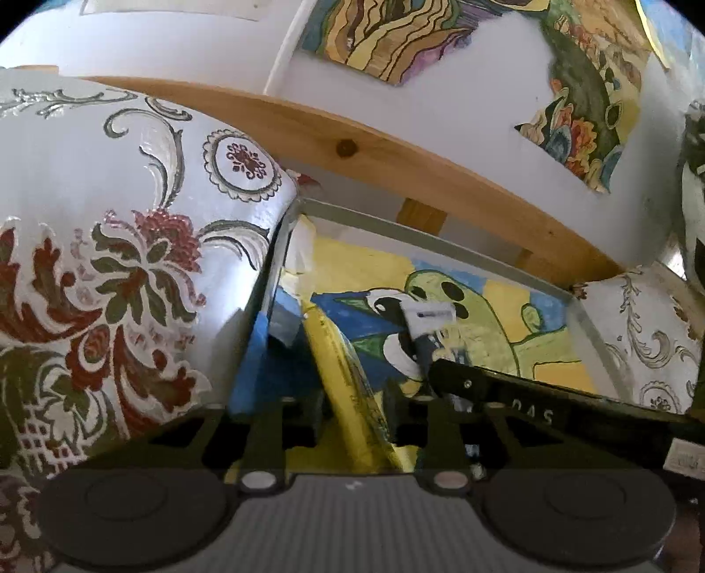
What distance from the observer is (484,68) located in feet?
1.006

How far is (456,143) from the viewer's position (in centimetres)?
36.1

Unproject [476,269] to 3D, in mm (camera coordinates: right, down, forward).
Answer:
(125, -38, 321)

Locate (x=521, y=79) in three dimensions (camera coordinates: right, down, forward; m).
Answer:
(0.221, -0.303, 0.316)

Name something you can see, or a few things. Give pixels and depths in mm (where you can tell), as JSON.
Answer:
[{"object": "yellow snack packet", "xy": [348, 374]}, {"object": "cushion", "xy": [110, 264], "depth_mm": 116}]

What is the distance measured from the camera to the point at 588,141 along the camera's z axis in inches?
14.63

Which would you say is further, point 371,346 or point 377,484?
point 371,346

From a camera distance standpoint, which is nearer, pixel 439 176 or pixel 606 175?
pixel 439 176

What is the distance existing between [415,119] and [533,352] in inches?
11.49

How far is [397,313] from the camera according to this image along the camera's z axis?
25.2 centimetres

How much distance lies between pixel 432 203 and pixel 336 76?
7.17 inches

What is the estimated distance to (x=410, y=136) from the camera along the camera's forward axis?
350 mm

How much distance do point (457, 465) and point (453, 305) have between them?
9.18 inches

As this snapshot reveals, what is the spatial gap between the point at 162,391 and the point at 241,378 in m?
0.035

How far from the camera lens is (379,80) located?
0.307 metres

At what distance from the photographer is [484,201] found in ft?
1.119

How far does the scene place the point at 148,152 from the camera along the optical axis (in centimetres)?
14.0

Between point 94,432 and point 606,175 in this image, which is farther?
point 606,175
